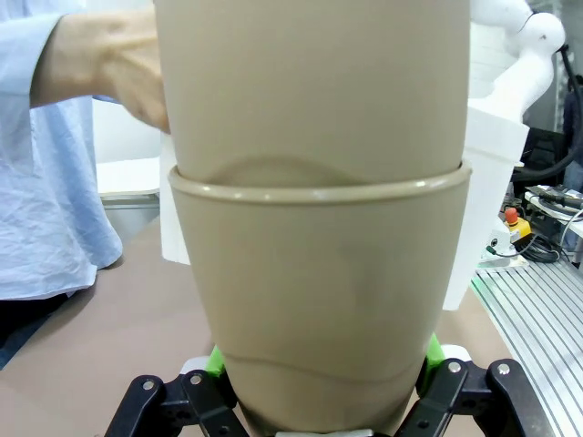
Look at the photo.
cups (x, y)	(318,273)
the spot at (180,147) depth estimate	2.6 inches.
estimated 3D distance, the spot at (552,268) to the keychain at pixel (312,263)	Not found.
